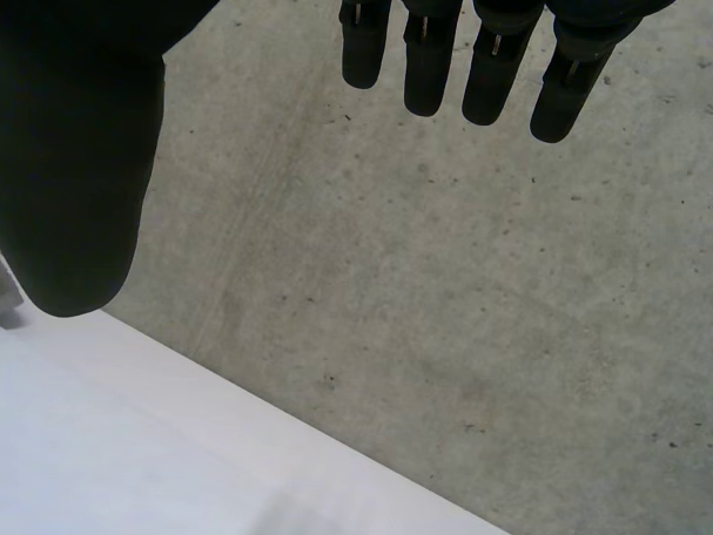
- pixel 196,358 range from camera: 28 in
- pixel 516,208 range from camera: 24 in
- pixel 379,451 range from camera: 26 in
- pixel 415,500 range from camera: 24 in
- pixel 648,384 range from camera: 24 in
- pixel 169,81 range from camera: 27 in
